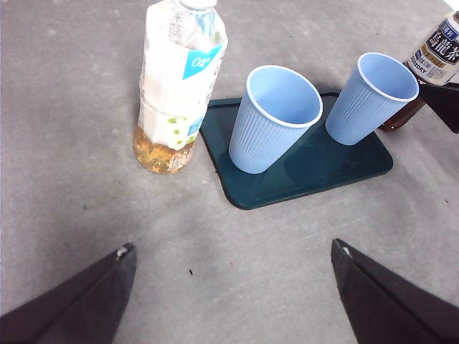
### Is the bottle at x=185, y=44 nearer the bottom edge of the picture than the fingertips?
No.

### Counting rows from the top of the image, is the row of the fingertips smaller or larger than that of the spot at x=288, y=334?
The row number is smaller for the fingertips.

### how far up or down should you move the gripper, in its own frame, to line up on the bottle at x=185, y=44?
Move the gripper 3.0 in up.

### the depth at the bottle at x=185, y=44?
Close to 9.3 in.

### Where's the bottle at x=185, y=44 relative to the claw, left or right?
For the bottle at x=185, y=44, it's left.

